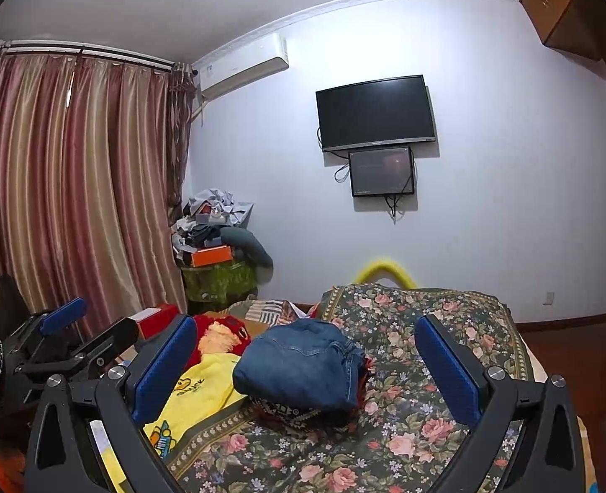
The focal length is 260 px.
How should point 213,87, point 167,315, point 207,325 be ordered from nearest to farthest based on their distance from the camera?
point 207,325, point 167,315, point 213,87

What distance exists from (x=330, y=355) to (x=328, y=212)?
1.35 meters

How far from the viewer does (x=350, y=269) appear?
1765 mm

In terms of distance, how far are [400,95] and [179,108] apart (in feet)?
6.11

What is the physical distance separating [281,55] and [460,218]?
66.05 inches

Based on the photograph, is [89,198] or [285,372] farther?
[89,198]

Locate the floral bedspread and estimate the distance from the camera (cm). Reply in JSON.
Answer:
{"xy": [396, 442], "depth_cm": 35.4}

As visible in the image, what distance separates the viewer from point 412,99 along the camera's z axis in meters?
1.27

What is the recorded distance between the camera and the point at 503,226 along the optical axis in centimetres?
124.2

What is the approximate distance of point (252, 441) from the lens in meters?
0.40

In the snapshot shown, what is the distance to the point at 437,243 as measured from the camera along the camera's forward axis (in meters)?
1.47

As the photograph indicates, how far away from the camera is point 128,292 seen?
1.51 m

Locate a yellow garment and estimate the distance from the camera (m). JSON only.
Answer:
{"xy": [186, 396], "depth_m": 0.496}

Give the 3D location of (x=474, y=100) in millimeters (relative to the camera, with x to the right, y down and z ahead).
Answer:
(1063, -899, 1143)

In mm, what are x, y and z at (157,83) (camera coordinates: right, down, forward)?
(-1325, -1472, 1717)

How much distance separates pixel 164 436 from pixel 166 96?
2.48m

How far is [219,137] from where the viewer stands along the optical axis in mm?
2029

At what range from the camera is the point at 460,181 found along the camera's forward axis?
131.9 centimetres
